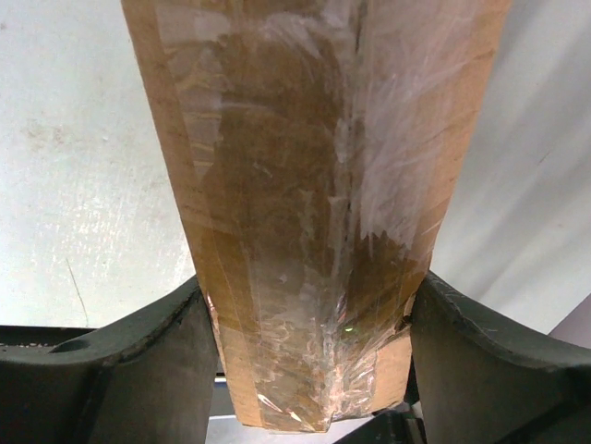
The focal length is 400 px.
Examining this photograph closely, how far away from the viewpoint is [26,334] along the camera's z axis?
325 mm

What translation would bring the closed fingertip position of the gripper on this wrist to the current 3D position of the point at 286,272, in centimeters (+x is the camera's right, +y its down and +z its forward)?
(-1.1, -0.6, -5.0)

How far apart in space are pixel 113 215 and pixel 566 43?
36.3cm

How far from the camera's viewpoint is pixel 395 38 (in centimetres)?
6.5

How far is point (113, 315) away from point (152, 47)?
31.3 cm

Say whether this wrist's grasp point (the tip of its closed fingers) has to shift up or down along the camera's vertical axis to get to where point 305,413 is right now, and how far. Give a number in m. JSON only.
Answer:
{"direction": "down", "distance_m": 0.053}

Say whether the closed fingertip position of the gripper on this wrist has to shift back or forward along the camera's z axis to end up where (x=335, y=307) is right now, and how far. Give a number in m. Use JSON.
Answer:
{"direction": "back", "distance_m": 0.043}

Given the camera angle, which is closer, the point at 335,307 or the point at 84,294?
the point at 335,307

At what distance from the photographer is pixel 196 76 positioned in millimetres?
72

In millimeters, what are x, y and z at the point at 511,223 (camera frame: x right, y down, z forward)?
(235, 1, 415)

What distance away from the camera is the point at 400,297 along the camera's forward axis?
0.118m

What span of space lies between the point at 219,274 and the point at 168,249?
21.8 centimetres

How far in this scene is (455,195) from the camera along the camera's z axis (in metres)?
0.363

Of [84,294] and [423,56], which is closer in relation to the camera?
[423,56]

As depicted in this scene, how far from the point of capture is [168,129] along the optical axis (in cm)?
8.1

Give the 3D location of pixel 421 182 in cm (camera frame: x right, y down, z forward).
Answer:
(2.9, -0.9, 8.9)

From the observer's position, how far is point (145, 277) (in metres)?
0.321

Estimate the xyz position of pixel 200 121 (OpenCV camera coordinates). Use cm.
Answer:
(-1.8, -1.9, 7.7)

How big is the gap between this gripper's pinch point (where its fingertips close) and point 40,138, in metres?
0.190

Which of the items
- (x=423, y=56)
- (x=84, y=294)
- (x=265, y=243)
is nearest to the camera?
(x=423, y=56)

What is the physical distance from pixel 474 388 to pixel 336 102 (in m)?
0.062

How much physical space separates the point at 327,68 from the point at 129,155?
22.1 cm

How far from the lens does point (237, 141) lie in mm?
78

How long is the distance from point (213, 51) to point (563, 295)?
2.149 ft

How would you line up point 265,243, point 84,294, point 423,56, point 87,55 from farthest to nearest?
point 84,294 → point 87,55 → point 265,243 → point 423,56

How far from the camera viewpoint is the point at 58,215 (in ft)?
0.885

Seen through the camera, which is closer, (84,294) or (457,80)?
(457,80)
